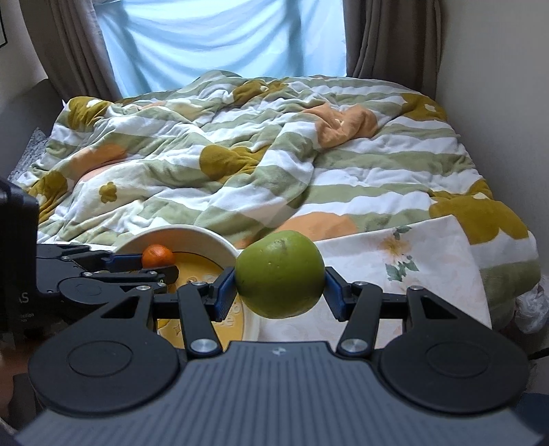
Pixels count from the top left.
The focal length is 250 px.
which one closer to camera, the white floral cloth at (411, 260) or the large green apple at (280, 279)? Answer in a sentence.
Between the white floral cloth at (411, 260) and the large green apple at (280, 279), the one that comes first in depth is the large green apple.
Depth reading at the mandarin at (158, 256)? Use centimetres. Answer in a sentence.
The z-distance from the camera to the mandarin at (158, 256) is 23.0 centimetres.
From the camera, how far is the point at (402, 285)? Use centimetres. Answer in a sentence.
In this image, the depth of the point at (402, 285) is roughly 21.5 centimetres.
How far into the scene is the point at (158, 311), counting from the camera? Use centimetres. Answer in a sentence.
In this image, the depth of the point at (158, 311) is roughly 8.4 centimetres.
Compared with the point at (221, 50), is the point at (438, 90) farther from the camera?
No.
